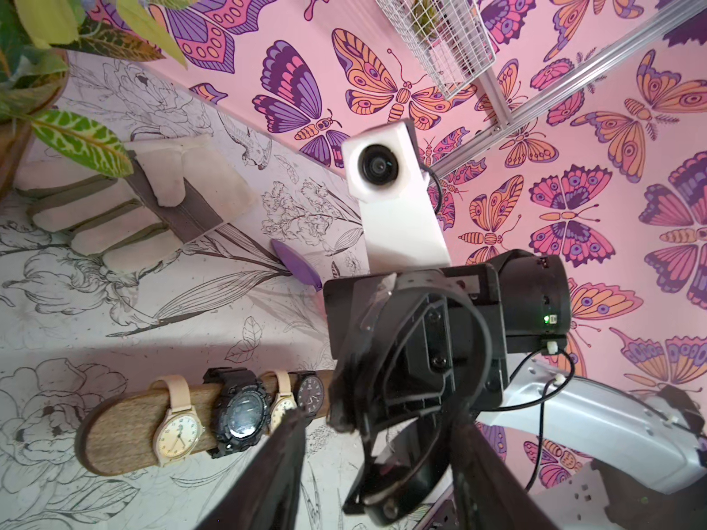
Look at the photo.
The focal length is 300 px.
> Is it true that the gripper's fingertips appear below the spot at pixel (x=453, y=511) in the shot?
No.
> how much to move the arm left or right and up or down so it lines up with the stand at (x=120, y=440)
18.2 cm left; 11.2 cm down.
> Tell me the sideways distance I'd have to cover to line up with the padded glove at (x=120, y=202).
29.2 cm left.
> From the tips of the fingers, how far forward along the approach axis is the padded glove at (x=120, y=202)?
26.5 cm.
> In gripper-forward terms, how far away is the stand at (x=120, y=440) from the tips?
7.0 cm.
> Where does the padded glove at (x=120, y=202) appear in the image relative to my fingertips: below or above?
Above.
